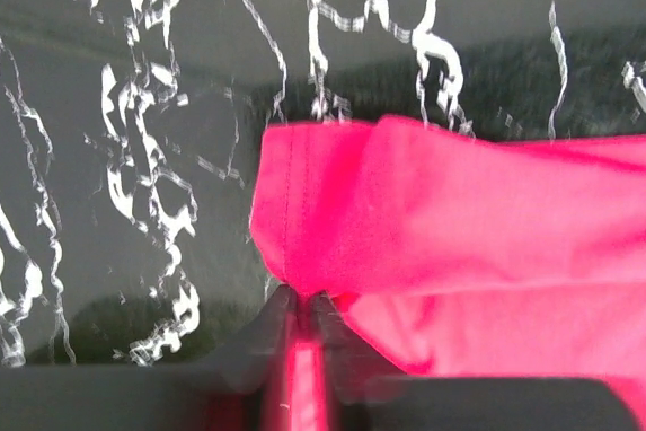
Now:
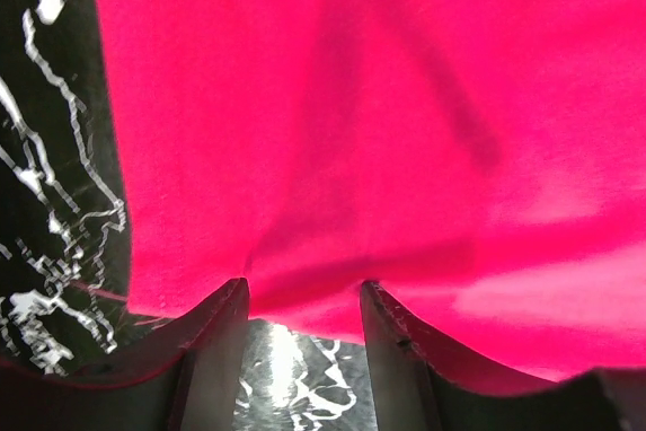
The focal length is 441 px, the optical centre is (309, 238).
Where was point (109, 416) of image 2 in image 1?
on the gripper
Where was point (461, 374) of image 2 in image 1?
on the gripper
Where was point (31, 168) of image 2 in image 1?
out of view
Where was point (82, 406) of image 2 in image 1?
on the gripper
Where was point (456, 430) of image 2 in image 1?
on the gripper
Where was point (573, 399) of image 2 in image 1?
on the gripper
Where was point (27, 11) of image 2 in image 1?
out of view
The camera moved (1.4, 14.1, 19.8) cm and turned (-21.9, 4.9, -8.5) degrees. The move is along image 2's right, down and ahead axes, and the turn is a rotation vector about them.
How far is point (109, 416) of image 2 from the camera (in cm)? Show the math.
In image 1: it moves with the camera, so can't triangulate
Estimated depth: about 5.1 cm
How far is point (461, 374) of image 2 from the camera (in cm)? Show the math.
In image 1: it moves with the camera, so can't triangulate
Estimated depth: about 7.6 cm
